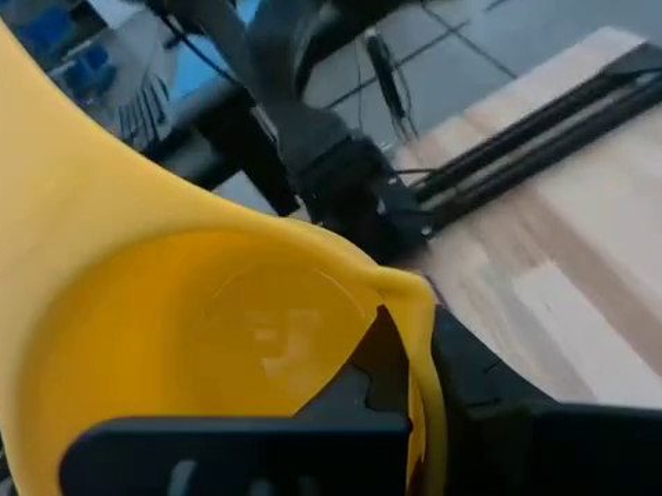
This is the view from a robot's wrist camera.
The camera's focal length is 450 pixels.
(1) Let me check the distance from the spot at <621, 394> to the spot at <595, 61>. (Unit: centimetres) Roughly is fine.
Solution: 44
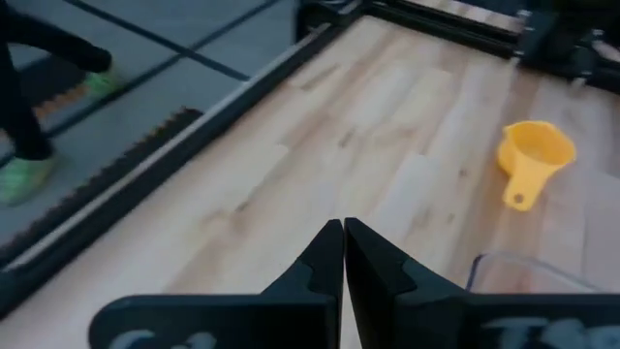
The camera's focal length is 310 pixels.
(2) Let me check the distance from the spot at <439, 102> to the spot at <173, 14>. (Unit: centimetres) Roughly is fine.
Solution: 246
